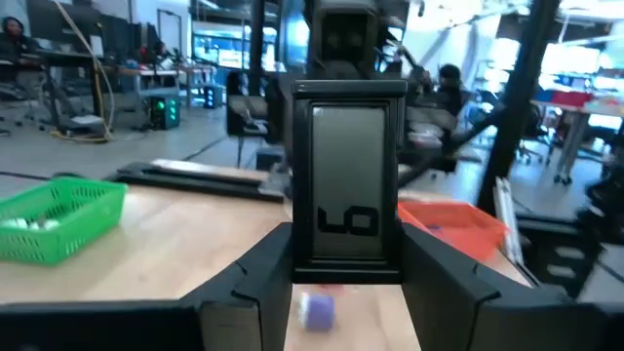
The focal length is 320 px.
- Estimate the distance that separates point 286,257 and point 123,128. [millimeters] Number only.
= 4333
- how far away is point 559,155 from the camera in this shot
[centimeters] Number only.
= 390.7
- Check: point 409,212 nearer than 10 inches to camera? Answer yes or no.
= No.
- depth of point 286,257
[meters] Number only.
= 0.087
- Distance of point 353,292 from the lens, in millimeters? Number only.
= 394
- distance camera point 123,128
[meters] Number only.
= 3.727
